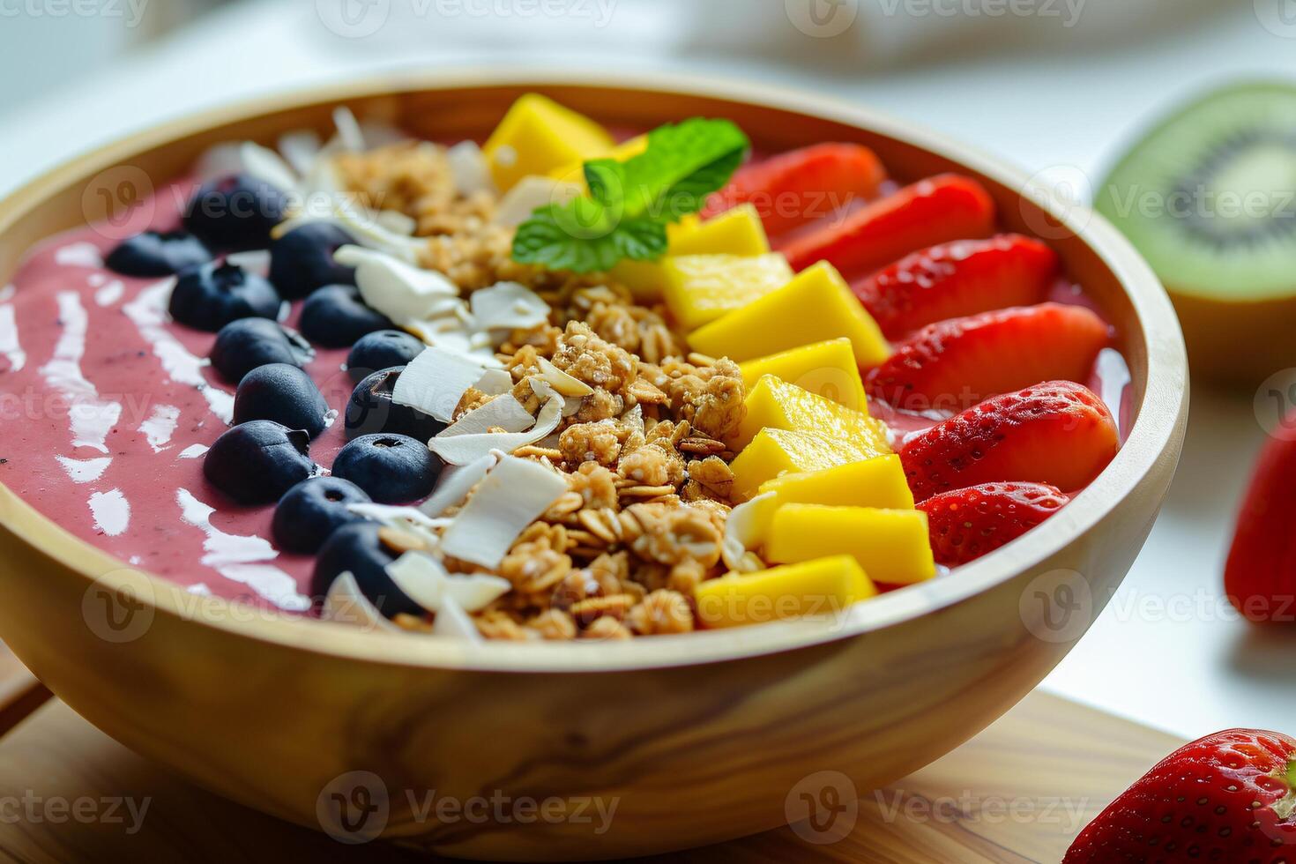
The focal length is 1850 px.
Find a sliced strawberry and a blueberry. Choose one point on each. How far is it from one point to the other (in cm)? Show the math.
Sliced strawberry: at (987, 355), depth ≈ 27.2 cm
Blueberry: at (258, 461), depth ≈ 23.9 cm
Gap across the image ≈ 10.1 cm
Depth gap = 27.2 − 23.9 = 3.3 cm
Distance = √(gap across the image² + depth gap²) = √(10.1² + 3.3²) = 10.6 cm
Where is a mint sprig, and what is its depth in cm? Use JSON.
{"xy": [633, 200], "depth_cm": 28.9}
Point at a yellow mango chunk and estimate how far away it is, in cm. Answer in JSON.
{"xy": [794, 322], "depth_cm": 27.4}
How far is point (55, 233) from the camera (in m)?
0.301
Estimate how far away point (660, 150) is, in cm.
29.9
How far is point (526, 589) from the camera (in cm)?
22.2
